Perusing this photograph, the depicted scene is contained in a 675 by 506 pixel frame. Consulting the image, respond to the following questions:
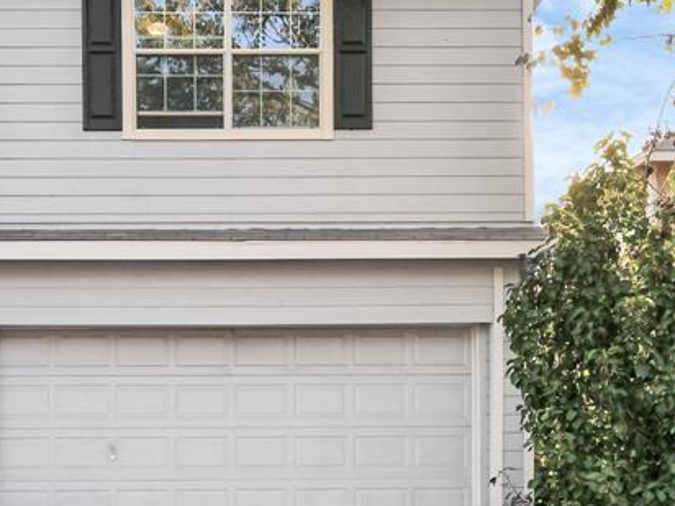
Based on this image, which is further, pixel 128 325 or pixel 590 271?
pixel 128 325

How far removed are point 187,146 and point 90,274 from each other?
144cm

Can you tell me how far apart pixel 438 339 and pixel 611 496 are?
394 cm

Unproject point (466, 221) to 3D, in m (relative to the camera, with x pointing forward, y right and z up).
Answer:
(9.53, 1.14, 0.29)

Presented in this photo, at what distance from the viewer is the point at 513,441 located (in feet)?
30.8

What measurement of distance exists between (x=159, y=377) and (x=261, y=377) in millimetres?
913

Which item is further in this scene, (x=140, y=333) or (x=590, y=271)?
(x=140, y=333)

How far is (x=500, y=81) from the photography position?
9.62m

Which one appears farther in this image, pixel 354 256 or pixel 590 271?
pixel 354 256

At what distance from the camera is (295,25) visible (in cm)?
951

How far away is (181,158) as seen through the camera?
9311mm

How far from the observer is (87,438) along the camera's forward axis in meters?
9.25

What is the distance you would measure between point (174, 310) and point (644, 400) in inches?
179

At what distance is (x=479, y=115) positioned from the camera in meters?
9.58

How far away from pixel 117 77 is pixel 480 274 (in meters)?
3.70

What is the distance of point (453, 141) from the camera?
9550 millimetres

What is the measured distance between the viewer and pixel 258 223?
30.7 ft

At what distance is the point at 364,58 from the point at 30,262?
3508 millimetres

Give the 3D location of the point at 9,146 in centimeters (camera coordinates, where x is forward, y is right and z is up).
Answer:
(913, -296, 96)

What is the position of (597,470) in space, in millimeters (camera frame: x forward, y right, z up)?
(5826, 1386, -1168)

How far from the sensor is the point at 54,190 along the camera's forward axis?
9161mm
